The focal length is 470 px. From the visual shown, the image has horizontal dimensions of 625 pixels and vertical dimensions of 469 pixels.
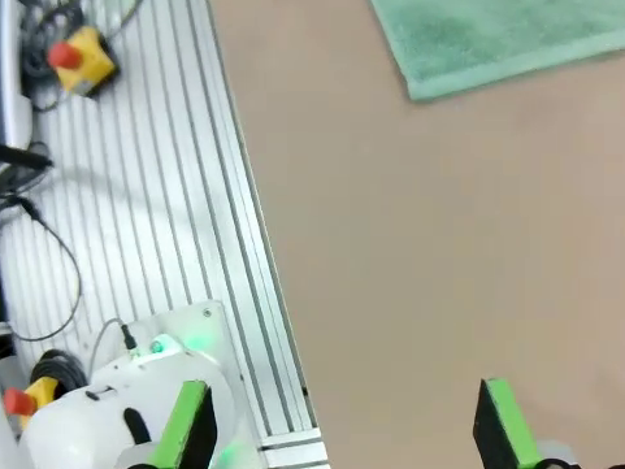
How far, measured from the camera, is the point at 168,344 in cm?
55.8

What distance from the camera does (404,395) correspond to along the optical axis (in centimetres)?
36.9

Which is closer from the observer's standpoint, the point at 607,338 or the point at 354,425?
the point at 607,338

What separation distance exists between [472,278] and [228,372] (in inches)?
12.83

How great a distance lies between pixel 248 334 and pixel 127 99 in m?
0.380

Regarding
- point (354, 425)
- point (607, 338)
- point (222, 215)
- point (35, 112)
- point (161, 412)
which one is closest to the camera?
point (607, 338)

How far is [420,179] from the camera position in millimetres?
378

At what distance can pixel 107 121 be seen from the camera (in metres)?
0.642

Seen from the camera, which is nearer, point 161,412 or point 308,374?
point 308,374

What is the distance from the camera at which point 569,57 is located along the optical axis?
1.137ft

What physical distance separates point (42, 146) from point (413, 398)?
68.1 centimetres

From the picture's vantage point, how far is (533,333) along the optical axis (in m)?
0.344

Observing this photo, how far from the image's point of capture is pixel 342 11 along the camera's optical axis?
40.7cm

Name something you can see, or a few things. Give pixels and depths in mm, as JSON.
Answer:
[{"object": "mint towel", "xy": [537, 4], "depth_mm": 356}]

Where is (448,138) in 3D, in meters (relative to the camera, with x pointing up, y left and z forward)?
(0.080, -0.112, 0.373)

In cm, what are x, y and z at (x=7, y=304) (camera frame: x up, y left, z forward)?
(-11.2, 52.8, 68.9)

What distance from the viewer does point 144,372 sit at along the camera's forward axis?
47.7cm

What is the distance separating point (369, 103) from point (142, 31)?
1.436 ft
